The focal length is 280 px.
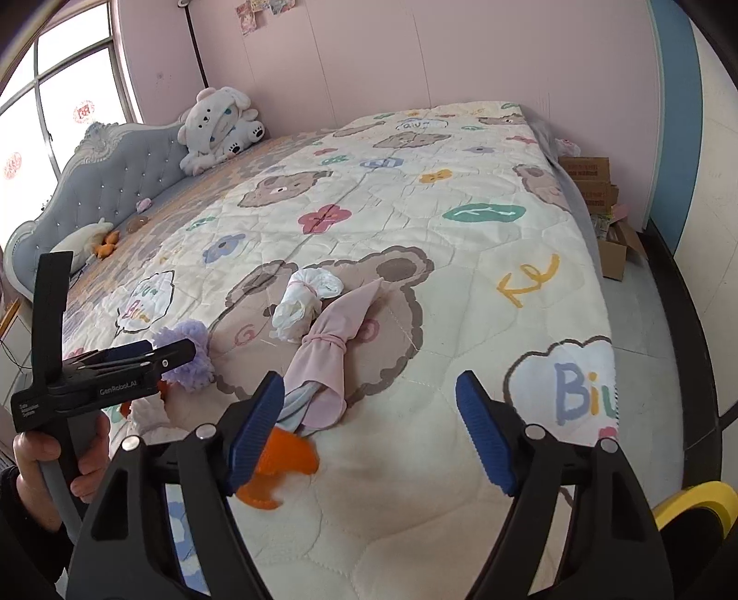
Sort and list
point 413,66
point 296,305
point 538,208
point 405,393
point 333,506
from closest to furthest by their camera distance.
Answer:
point 333,506 → point 405,393 → point 296,305 → point 538,208 → point 413,66

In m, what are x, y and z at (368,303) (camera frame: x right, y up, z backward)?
(-0.002, -0.003, -0.223)

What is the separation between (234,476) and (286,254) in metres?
0.320

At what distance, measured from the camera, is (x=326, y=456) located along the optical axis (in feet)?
0.511

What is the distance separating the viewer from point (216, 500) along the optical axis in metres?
0.048

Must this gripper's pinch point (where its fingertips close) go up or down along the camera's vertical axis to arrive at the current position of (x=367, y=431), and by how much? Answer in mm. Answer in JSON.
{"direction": "down", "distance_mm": 46}

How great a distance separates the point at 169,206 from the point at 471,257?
143.7cm

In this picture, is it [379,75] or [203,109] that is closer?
[379,75]

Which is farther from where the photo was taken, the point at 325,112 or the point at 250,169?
the point at 325,112

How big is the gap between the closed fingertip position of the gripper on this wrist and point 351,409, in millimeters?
63

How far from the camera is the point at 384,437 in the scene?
0.159m

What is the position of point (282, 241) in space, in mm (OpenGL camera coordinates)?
(-127, 84, -386)

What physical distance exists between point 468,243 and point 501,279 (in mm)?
65

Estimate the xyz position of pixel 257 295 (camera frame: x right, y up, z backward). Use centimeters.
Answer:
(-12.5, 0.4, -29.6)

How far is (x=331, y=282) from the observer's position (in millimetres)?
246

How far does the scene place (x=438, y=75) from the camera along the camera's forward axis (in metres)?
1.035

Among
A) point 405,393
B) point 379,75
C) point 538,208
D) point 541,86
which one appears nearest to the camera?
point 405,393

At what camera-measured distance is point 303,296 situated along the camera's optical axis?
0.699 feet

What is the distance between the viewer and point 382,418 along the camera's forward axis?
0.556ft

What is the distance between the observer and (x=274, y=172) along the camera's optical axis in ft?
2.508

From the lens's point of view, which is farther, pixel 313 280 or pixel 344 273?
pixel 344 273

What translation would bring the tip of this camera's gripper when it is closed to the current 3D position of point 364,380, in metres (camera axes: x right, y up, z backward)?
(-0.005, -0.020, -0.064)

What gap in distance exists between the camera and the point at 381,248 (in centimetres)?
31.3

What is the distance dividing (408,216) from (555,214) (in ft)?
0.658

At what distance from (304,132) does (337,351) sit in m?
1.835

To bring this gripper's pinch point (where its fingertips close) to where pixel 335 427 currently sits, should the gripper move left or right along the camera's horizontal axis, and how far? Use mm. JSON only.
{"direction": "left", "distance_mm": 24}

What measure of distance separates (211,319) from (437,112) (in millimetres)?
1301
